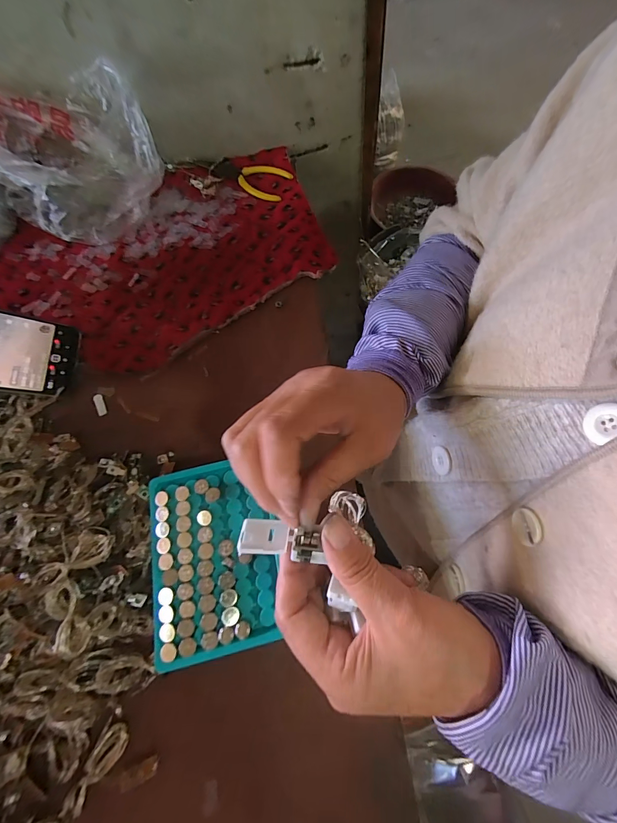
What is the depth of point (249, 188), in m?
0.440
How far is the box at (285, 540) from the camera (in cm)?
20.3
